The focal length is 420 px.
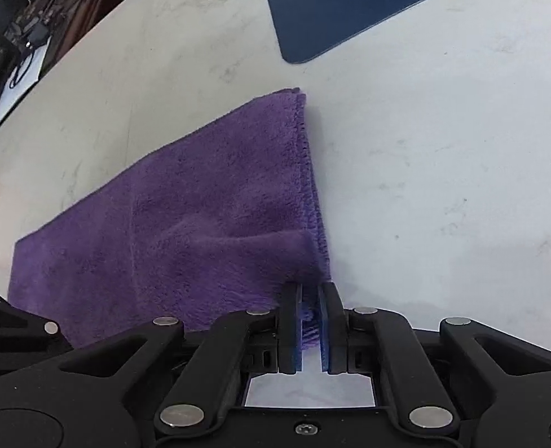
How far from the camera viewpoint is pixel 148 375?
0.241 feet

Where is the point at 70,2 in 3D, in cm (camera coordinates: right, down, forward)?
(-59.8, -60.8, 96.8)

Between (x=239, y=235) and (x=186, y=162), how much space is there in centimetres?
7.3

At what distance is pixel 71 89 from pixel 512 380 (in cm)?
57.9

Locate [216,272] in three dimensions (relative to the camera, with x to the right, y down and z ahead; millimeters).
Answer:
(-27, 23, 194)

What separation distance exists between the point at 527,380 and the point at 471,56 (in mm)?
177

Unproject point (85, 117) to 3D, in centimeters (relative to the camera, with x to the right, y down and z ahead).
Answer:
(-21.2, -11.4, 42.1)

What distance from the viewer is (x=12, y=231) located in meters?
0.430

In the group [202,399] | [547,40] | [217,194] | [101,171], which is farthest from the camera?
[101,171]

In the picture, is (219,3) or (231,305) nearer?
(231,305)

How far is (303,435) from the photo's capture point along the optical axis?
0.055 meters

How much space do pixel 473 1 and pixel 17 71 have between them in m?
1.061

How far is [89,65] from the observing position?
1.638ft

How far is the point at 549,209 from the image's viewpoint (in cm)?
14.0

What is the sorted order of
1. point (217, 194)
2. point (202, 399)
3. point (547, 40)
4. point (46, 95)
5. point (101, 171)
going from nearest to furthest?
point (202, 399) → point (547, 40) → point (217, 194) → point (101, 171) → point (46, 95)

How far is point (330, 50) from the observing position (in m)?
0.243

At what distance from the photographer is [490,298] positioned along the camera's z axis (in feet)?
0.467

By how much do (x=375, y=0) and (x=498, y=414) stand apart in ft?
0.841

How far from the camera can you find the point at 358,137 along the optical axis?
0.677 ft

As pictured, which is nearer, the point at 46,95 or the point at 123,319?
the point at 123,319

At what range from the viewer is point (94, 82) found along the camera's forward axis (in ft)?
1.491

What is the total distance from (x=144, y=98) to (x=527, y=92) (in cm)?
30.7

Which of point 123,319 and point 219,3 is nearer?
point 123,319
